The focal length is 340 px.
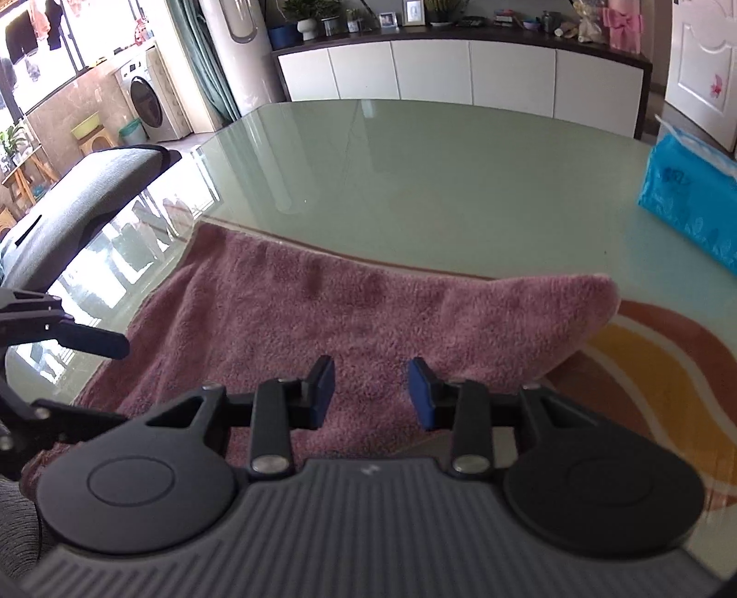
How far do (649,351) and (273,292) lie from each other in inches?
9.93

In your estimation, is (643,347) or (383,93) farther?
(383,93)

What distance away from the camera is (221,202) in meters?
0.356

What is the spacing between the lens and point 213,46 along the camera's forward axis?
167.6 centimetres

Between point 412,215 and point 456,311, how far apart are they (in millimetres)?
108

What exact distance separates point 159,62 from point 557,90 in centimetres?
262.5

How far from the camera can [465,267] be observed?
0.229m

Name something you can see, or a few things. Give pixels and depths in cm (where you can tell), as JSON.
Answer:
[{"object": "towel", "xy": [346, 313], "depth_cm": 21.4}, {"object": "orange-striped mat", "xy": [645, 368], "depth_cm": 15.1}, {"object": "blue tissue pack", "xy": [690, 206]}, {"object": "grey sofa", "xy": [69, 197]}]

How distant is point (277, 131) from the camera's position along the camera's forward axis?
468 millimetres

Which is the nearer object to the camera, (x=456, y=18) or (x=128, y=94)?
(x=456, y=18)

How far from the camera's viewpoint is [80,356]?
242mm

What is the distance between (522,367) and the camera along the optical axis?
0.489ft

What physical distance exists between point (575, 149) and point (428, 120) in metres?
0.185

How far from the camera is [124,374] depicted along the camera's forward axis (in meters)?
0.205

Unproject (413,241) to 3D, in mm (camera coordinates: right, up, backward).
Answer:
(32, 34, -255)

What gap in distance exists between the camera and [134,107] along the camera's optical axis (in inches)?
87.54

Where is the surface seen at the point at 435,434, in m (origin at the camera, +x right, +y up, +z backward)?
(0.028, -0.065, -0.139)

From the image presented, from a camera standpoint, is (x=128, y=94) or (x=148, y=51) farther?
(x=128, y=94)
